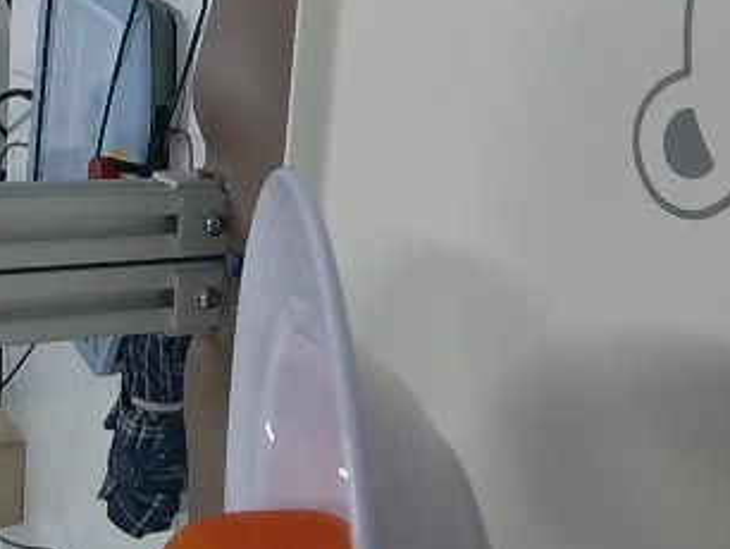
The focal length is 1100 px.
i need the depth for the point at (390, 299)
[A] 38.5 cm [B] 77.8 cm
A
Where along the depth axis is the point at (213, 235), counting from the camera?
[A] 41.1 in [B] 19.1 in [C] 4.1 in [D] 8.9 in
B
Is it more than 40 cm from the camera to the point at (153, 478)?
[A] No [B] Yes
B
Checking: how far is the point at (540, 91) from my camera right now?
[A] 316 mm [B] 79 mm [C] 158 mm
A
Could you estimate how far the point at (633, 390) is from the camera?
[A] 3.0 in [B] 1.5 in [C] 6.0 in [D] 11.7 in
D
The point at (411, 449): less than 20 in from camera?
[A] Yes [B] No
A
